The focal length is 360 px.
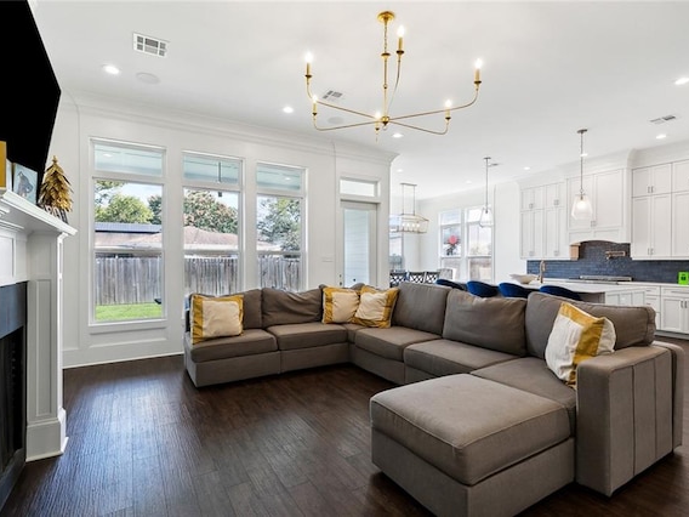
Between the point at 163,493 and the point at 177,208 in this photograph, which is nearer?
the point at 163,493

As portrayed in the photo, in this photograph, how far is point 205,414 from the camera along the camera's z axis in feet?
9.29

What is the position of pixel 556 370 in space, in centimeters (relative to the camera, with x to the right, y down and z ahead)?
(132, 71, 228)

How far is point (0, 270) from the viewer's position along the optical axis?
1662 millimetres

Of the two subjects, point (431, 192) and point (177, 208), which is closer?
point (177, 208)

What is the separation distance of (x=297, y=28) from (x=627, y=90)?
3574 mm

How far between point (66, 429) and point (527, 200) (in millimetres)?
8319

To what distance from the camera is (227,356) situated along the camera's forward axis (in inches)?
135

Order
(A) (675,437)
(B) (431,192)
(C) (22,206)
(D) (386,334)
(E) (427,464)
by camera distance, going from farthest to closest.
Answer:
(B) (431,192) > (D) (386,334) > (A) (675,437) > (E) (427,464) > (C) (22,206)

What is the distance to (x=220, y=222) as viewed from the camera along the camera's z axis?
4951 millimetres

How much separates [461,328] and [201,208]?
363cm

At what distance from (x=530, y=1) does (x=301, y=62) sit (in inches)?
74.9

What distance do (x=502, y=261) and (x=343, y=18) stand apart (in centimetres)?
709

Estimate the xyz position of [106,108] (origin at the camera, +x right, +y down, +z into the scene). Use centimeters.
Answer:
(-281, -176, 414)

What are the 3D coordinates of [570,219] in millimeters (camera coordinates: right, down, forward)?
(4311, -748, 6942)

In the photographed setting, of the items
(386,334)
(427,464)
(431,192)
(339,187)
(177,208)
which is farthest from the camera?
(431,192)

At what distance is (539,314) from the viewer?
8.95ft

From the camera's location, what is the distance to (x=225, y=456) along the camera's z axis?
7.30ft

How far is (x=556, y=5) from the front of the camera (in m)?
2.59

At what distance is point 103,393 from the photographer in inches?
128

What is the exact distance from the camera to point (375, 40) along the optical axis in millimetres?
3015

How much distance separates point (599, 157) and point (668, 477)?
602 cm
